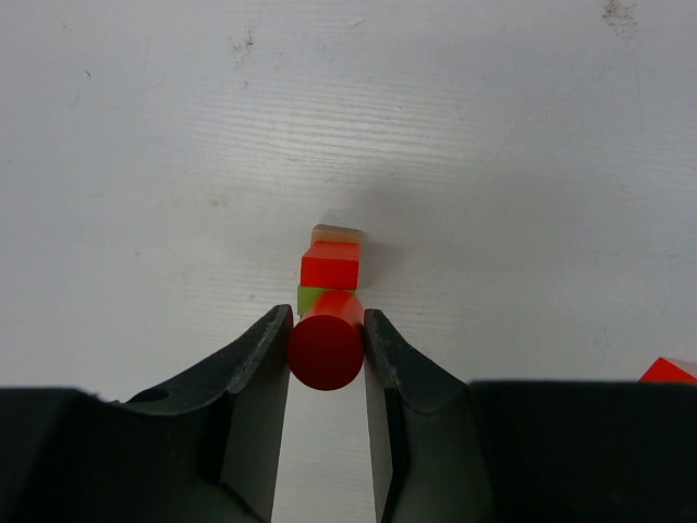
[INFO] direct distance the wood block tower at 330,265–the loose red block at 668,371 (centimetres): 21.7
[INFO] the loose red block at 668,371 depth (from camera) (centimetres): 24.7
[INFO] nearer item, the wood block tower at 330,265 vs the red cylinder at 326,349: red cylinder
[INFO] sensor-to-spot at 418,154 distance (centimetres): 23.7
[INFO] range to the spot at 96,72 (centimetres): 24.0
[INFO] the red cylinder at 326,349 / the spot at 567,114 distance (centimetres): 19.1
